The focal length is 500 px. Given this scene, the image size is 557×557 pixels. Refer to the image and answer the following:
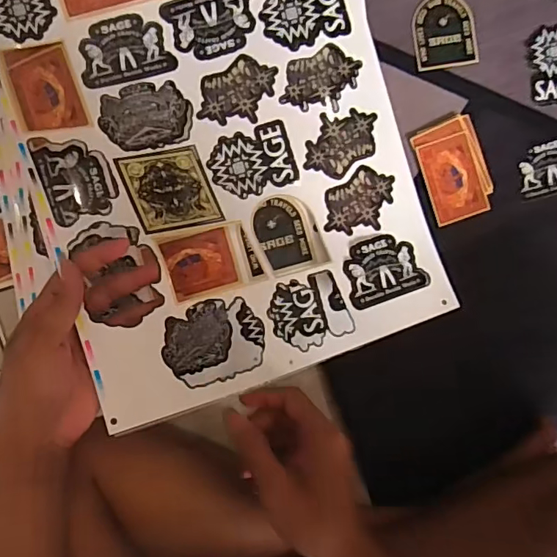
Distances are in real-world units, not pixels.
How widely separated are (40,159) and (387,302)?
0.323 metres

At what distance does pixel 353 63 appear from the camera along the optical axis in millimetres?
459

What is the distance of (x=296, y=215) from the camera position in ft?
1.483

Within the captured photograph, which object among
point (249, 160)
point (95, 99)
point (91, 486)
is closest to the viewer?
point (91, 486)

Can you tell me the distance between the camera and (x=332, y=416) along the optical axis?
496 mm

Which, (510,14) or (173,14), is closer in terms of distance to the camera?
(173,14)

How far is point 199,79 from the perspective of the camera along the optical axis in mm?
429

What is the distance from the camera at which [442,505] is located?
47.7 centimetres

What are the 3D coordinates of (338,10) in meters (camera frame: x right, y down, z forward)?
(0.048, -0.233, 0.455)

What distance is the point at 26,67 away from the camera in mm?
396

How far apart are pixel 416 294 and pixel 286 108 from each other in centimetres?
19.9

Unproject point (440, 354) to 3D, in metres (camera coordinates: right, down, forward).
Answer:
(0.166, 0.081, 0.558)

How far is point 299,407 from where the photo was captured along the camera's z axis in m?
0.370

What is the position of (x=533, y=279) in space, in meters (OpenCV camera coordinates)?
(0.246, 0.003, 0.539)

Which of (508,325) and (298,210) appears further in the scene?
(508,325)

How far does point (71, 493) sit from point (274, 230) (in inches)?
10.58

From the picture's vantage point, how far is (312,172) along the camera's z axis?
450 mm

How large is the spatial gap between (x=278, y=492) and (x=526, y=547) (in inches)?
7.90

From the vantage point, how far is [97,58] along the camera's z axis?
40.6 centimetres

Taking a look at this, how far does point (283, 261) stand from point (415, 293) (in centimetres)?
11.9

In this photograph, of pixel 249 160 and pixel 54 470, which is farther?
pixel 249 160

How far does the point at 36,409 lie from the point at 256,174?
0.862ft

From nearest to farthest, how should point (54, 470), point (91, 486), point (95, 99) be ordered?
point (54, 470) → point (91, 486) → point (95, 99)
